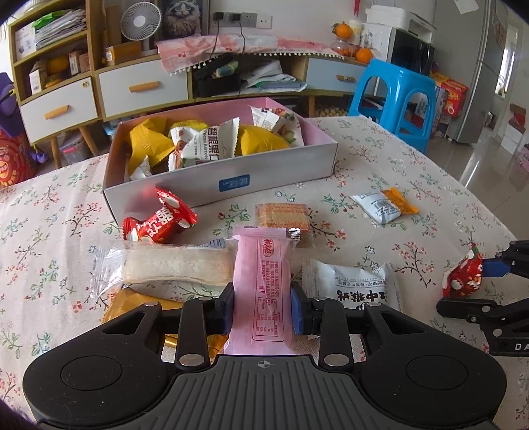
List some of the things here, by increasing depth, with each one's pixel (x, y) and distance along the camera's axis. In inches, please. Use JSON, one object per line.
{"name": "gold snack packet", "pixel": [126, 300], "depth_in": 6.1}
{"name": "white snack packet", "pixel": [354, 287], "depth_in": 6.3}
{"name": "brown wrapped cracker", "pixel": [287, 215], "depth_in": 8.1}
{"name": "pink cardboard box", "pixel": [205, 183], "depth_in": 8.8}
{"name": "white snack packet", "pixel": [215, 143], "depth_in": 9.4}
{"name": "white snack packet", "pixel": [143, 171], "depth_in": 9.6}
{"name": "white snack packet", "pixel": [376, 205], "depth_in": 9.6}
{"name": "white snack packet", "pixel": [181, 136], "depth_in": 9.6}
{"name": "white snack packet", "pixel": [282, 122], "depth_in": 10.9}
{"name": "blue plastic stool", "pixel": [401, 83], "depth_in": 31.0}
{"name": "black microwave", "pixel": [406, 50], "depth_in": 38.5}
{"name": "orange pumpkin", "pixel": [342, 30], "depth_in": 39.8}
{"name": "orange pumpkin", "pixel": [364, 56], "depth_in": 42.0}

